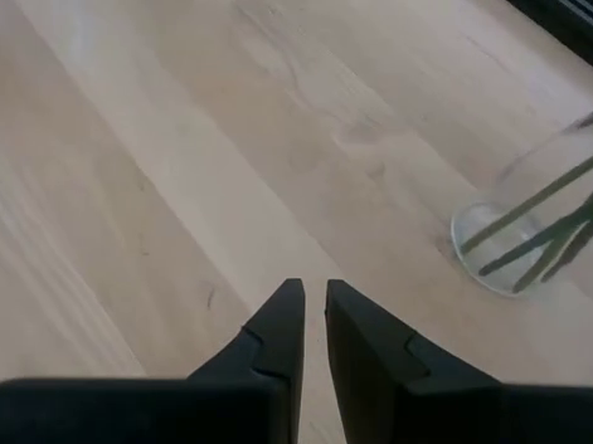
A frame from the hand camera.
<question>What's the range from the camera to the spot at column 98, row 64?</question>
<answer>22.2 centimetres.</answer>
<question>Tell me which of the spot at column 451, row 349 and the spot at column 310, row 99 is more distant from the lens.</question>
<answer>The spot at column 310, row 99.</answer>
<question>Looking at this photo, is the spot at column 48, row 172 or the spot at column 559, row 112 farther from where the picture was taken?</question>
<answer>The spot at column 559, row 112.</answer>
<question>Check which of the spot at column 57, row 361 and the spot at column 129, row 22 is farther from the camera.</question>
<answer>The spot at column 129, row 22.</answer>
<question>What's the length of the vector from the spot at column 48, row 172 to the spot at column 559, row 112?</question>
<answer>30.6 centimetres.</answer>
